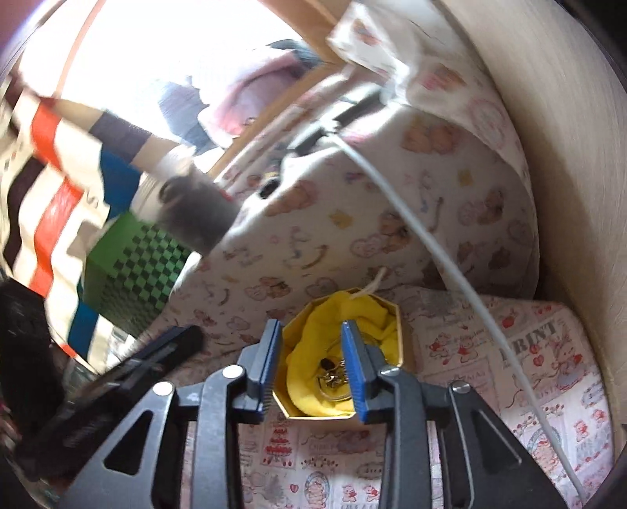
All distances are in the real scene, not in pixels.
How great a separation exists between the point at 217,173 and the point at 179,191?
129 millimetres

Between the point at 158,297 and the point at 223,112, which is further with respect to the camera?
the point at 223,112

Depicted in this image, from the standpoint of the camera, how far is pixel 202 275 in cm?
24.2

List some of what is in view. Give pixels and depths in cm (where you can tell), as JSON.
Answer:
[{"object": "white cable", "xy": [458, 277]}, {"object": "printed bedsheet", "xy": [521, 352]}, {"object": "octagonal gold box", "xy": [374, 321], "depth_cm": 18.7}, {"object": "yellow cloth", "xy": [309, 336], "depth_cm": 21.6}, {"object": "jewelry", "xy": [333, 373], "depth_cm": 18.6}]

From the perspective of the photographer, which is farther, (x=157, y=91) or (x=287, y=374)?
(x=157, y=91)

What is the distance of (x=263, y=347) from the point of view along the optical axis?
0.305 ft

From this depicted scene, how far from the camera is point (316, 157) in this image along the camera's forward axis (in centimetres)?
16.2

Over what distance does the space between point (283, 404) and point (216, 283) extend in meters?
0.149

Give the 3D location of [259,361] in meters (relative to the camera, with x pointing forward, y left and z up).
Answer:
(0.083, 0.020, -0.037)

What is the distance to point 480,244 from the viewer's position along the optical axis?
18.9cm

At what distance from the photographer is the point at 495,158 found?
0.432 feet

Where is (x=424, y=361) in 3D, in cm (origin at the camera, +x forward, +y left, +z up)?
(16.7, -9.1, -7.8)

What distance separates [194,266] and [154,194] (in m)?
0.093

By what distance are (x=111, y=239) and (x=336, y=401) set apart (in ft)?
1.087

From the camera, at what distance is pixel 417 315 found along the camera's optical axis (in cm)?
19.9

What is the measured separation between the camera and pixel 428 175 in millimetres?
149

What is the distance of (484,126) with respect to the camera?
9.8 cm

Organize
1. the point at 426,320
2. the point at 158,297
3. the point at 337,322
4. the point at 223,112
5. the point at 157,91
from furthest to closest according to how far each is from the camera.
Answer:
the point at 157,91, the point at 223,112, the point at 158,297, the point at 337,322, the point at 426,320
